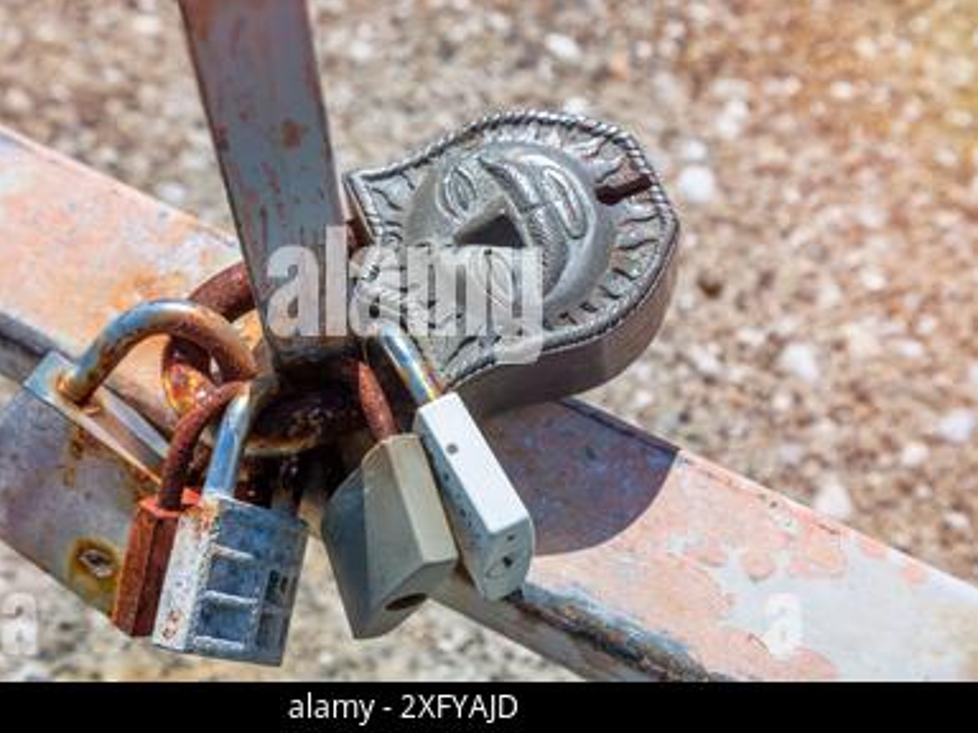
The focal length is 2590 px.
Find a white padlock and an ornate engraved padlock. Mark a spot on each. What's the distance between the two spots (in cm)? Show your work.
White padlock: pixel (467, 477), depth ≈ 50.3 cm
Ornate engraved padlock: pixel (520, 248), depth ≈ 57.0 cm
Offset across the image ≈ 4.8 cm
Depth offset = 57.0 - 50.3 = 6.7 cm
Straight-line distance = sqrt(offset across the image^2 + depth offset^2) = sqrt(4.8^2 + 6.7^2) = 8.2 cm
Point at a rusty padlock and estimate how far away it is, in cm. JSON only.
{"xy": [82, 454], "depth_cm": 55.9}
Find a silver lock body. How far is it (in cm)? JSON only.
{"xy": [230, 563], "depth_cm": 51.3}
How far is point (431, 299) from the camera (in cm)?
56.0
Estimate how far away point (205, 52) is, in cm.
45.6
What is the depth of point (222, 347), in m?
0.55
